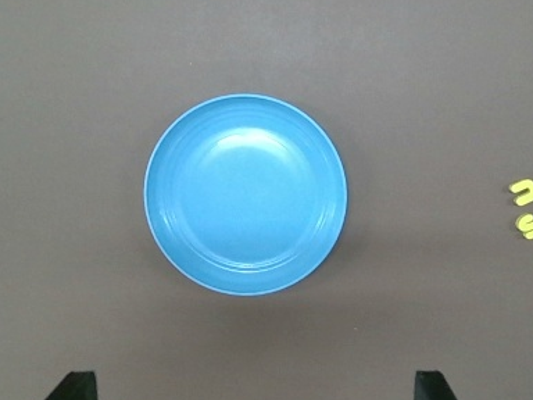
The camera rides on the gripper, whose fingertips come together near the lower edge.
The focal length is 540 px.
To point right at the blue plate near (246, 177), I need to shift 0.036 m left and 0.032 m up.
The remaining forward travel before the fingers are even with the blue plate is 0.381 m.
